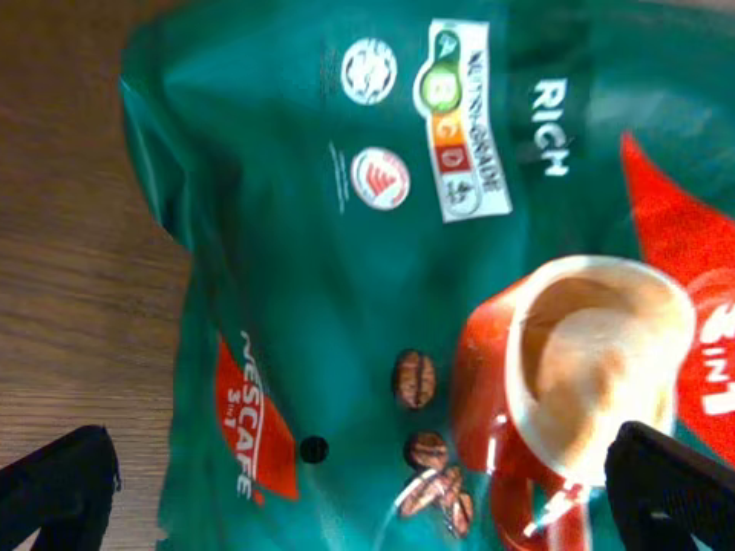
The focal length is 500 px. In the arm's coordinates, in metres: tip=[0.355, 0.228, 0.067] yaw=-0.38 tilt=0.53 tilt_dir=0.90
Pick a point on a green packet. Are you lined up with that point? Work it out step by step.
Green packet: at (463, 182)
Going straight down, the gripper lands at: (360, 442)
Offset right in the picture ≈ 0.025 m
Offset up in the picture ≈ 0.056 m
Picture right, in the arm's axes = (cos(yaw), sin(yaw)) = (cos(-0.38), sin(-0.38)) = (0.929, -0.371)
Picture up, in the arm's axes = (-sin(yaw), cos(yaw)) = (0.371, 0.929)
Move = offset right × picture right + offset up × picture up = 0.025 × (0.929, -0.371) + 0.056 × (0.371, 0.929) = (0.044, 0.043) m
Goal = tip + move = (0.355, 0.228) + (0.044, 0.043) = (0.399, 0.271) m
Distance to move = √(0.044² + 0.043²) = 0.062 m
Lined up (within 0.02 m)? 0.062 ≥ 0.02, so no
